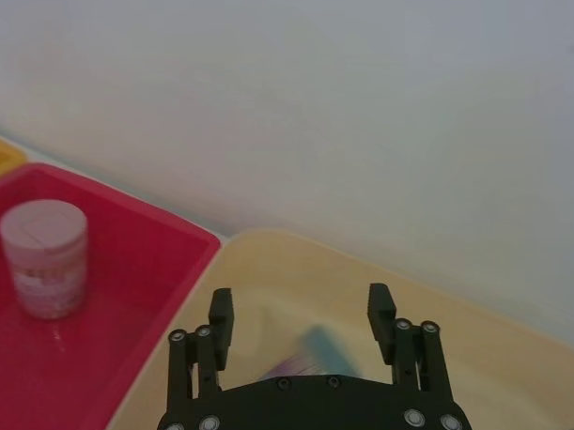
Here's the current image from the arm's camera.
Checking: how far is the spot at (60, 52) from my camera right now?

about 0.347m

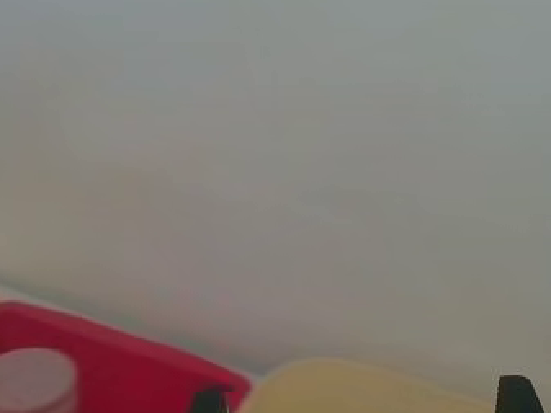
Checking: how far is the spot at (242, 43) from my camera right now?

about 0.395m

